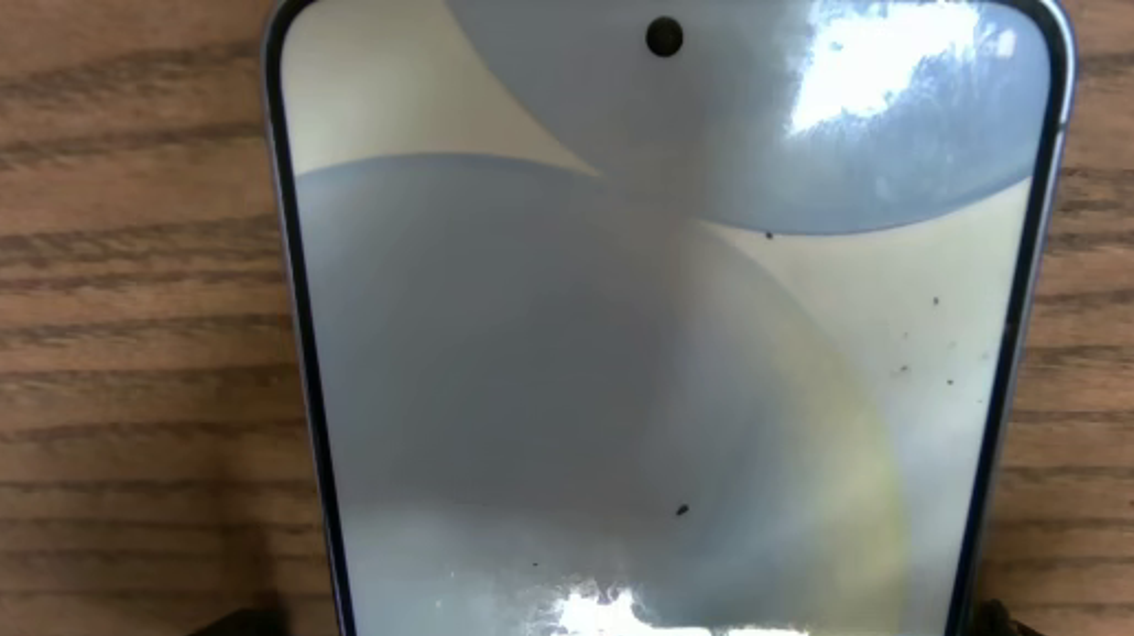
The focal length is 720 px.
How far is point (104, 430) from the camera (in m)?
0.09
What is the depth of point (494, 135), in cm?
7.1
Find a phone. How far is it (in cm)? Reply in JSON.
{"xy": [666, 216], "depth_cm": 7.3}
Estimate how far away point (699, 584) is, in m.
0.09
